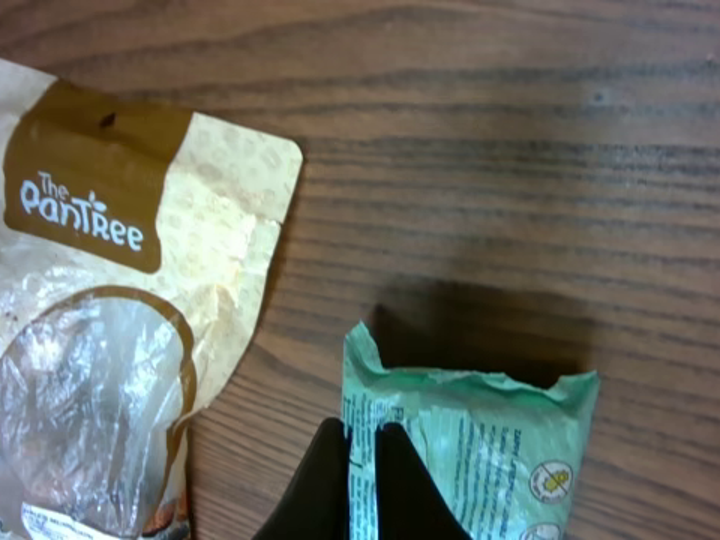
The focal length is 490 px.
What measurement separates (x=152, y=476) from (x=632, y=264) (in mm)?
186

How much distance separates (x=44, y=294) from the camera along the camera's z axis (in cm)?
19.2

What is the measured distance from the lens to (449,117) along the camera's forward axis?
0.151 m

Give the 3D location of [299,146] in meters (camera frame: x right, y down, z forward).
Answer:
(-0.021, -0.043, 0.168)

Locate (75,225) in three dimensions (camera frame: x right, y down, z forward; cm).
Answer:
(-10.6, -1.7, 18.6)

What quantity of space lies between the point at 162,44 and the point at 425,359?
14.8 centimetres

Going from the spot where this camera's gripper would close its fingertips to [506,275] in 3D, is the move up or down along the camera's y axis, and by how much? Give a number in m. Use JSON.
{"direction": "up", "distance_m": 0.033}

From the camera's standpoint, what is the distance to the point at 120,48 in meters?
0.186

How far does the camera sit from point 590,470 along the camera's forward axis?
157 mm

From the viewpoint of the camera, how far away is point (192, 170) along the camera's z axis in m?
0.170

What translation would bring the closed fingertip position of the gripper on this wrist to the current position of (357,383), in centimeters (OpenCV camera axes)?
(-0.4, -0.1, 5.1)

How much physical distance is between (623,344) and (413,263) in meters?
0.070

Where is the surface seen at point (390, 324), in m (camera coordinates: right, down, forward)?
(0.011, 0.019, 0.170)

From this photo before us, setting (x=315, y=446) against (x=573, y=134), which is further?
(x=573, y=134)

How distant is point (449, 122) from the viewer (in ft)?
0.496

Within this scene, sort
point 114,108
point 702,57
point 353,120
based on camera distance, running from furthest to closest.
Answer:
point 114,108 → point 353,120 → point 702,57

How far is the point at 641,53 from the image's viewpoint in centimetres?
13.1

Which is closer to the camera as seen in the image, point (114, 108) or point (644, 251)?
point (644, 251)

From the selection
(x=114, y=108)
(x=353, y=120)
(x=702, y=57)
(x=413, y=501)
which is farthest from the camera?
(x=114, y=108)

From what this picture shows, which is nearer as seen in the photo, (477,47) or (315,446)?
(315,446)

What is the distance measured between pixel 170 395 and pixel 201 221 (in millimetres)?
66

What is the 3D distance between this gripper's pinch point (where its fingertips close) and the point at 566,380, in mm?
67

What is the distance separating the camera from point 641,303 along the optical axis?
0.142 meters

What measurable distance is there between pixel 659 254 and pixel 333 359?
0.112 m

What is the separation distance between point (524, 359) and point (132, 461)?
15.0 cm

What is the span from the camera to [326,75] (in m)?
0.161

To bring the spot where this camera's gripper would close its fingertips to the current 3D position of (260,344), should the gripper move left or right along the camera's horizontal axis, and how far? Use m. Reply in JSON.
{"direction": "left", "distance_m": 0.042}
